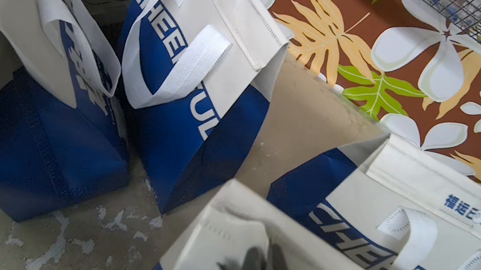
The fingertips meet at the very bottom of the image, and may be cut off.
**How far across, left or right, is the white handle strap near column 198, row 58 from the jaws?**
left by 5.5 centimeters

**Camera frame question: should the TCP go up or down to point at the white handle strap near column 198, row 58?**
up

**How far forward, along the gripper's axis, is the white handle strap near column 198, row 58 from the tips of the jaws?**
about 16.1 centimeters

